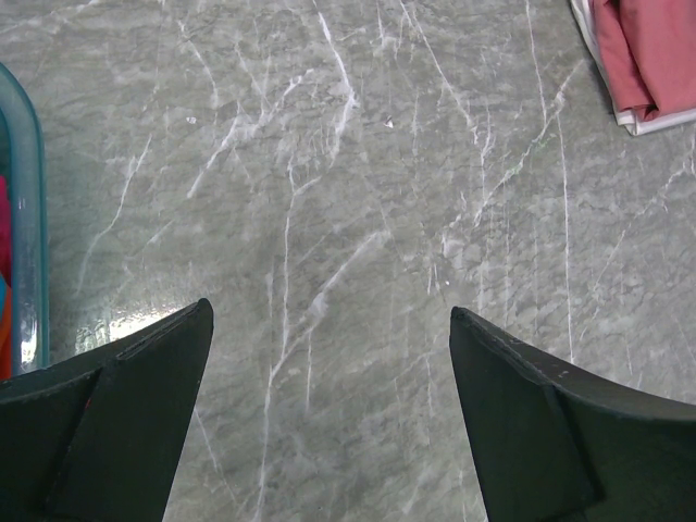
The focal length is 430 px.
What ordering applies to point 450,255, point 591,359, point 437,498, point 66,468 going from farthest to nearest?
point 591,359 → point 450,255 → point 437,498 → point 66,468

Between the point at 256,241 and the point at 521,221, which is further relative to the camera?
the point at 521,221

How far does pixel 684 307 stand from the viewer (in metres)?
0.48

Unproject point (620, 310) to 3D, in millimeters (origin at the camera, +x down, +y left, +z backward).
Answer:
(49, -289, -445)

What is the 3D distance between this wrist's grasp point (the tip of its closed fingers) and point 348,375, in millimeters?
199

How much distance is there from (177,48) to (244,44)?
0.186 ft

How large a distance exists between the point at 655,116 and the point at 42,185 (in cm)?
59.6

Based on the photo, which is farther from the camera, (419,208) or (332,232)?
(419,208)

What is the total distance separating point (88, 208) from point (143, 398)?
25.4 centimetres

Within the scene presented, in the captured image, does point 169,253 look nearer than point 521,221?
Yes

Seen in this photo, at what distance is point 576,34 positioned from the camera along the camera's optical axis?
0.53 m

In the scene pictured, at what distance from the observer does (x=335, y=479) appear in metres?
0.31

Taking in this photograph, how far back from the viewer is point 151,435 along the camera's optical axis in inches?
4.13

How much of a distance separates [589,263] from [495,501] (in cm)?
41.2

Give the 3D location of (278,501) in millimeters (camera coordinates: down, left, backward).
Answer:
(168, 48, -298)

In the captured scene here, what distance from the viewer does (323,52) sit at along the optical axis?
398 mm

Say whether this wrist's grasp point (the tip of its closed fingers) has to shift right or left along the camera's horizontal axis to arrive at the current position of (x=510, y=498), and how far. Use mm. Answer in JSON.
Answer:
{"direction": "right", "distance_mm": 42}

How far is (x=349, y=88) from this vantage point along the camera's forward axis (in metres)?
0.40

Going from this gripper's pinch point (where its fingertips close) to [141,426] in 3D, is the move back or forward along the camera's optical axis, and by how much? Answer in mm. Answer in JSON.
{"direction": "back", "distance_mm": 49}

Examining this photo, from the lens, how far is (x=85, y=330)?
0.931 ft

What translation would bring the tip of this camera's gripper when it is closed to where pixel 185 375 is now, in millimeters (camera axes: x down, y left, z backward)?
(15, 42, 24)

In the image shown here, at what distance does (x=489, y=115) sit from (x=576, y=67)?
167 millimetres

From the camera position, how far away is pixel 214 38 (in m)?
0.36

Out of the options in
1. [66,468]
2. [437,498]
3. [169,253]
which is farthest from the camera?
[437,498]

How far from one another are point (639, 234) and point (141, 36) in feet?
1.78

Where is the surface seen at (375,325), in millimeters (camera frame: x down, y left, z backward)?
(51, -24, -352)

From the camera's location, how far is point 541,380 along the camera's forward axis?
8.3 centimetres
